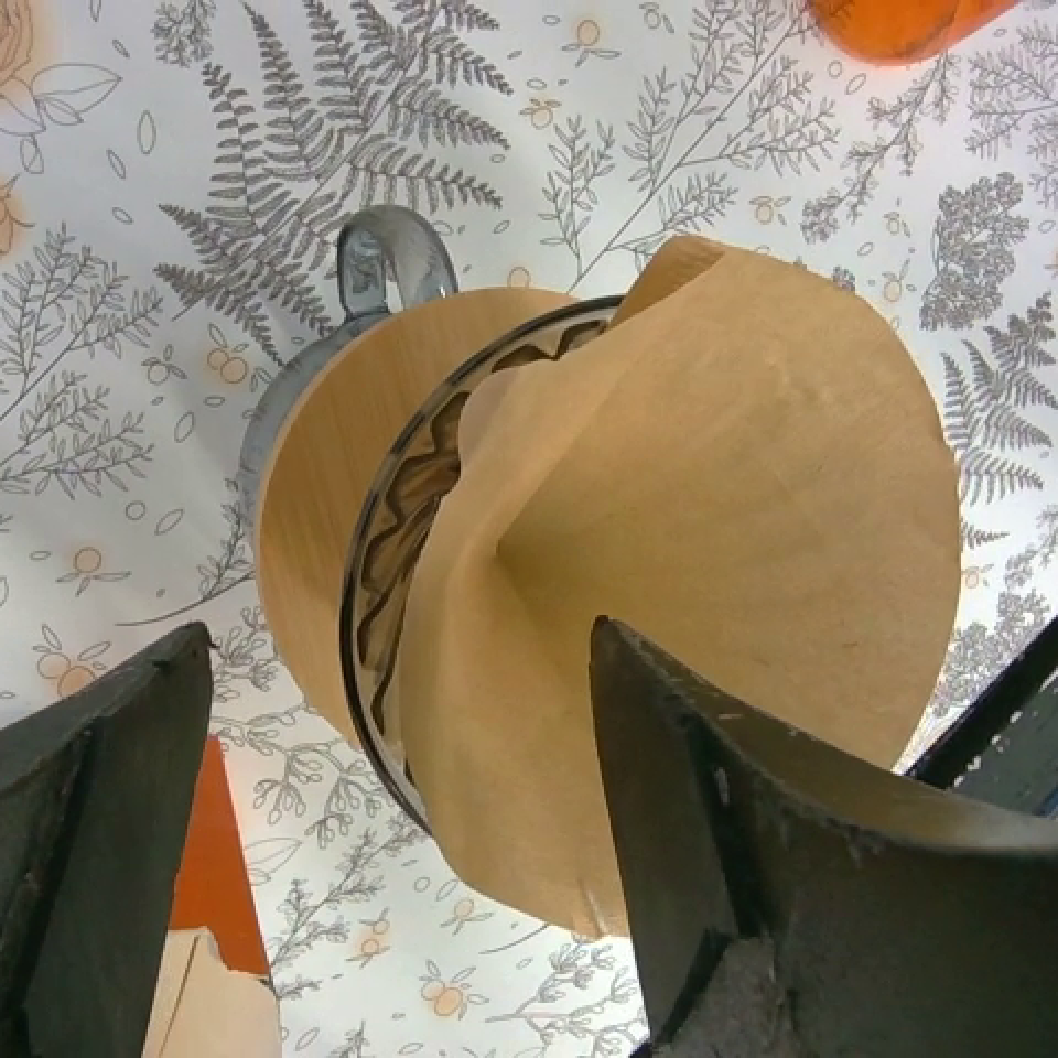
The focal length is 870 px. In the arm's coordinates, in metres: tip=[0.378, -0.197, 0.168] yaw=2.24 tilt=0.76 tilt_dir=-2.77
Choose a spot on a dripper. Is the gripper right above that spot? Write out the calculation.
Dripper: at (316, 497)
Where the gripper would land: (398, 645)
Offset right in the picture: about -0.006 m
Offset up in the picture: about 0.021 m
Picture right, in the arm's axes = (cos(yaw), sin(yaw)) = (cos(2.24), sin(2.24)) = (-0.620, 0.784)
Picture up, in the arm's axes = (-sin(yaw), cos(yaw)) = (-0.784, -0.620)
Move = offset right * picture right + offset up * picture up = -0.006 * (-0.620, 0.784) + 0.021 * (-0.784, -0.620) = (-0.013, -0.018) m
Goal = tip + move = (0.378, -0.197) + (-0.013, -0.018) = (0.365, -0.215) m
Length of the move = sqrt((-0.013)^2 + (-0.018)^2) = 0.022 m
Lined up (within 0.02 m)? 0.022 >= 0.02, so no
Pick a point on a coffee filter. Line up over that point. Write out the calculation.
Coffee filter: at (728, 552)
Where the gripper would land: (398, 645)
Offset right in the picture: about 0.071 m
Offset up in the picture: about 0.012 m
Picture right, in the arm's axes = (cos(yaw), sin(yaw)) = (cos(2.24), sin(2.24)) = (-0.620, 0.784)
Picture up, in the arm's axes = (-sin(yaw), cos(yaw)) = (-0.784, -0.620)
Move = offset right * picture right + offset up * picture up = 0.071 * (-0.620, 0.784) + 0.012 * (-0.784, -0.620) = (-0.053, 0.048) m
Goal = tip + move = (0.378, -0.197) + (-0.053, 0.048) = (0.325, -0.149) m
Length of the move = sqrt((-0.053)^2 + 0.048^2) = 0.072 m
Lined up already (within 0.02 m)? 0.072 >= 0.02, so no
